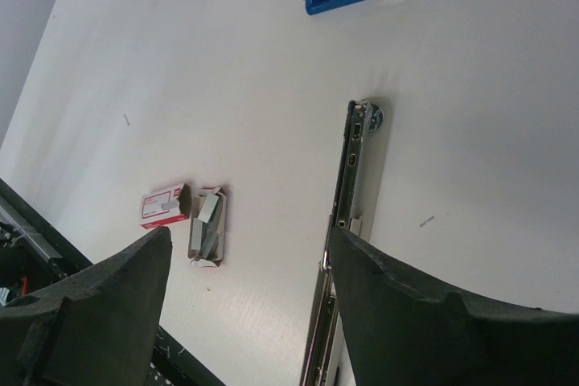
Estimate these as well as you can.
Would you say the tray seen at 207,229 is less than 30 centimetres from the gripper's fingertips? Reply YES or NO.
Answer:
YES
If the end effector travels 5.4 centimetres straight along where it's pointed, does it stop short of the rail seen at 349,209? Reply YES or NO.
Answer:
YES
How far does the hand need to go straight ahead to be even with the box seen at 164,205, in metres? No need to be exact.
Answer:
0.15 metres
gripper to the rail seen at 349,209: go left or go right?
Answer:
Right
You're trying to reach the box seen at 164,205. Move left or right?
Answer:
Left
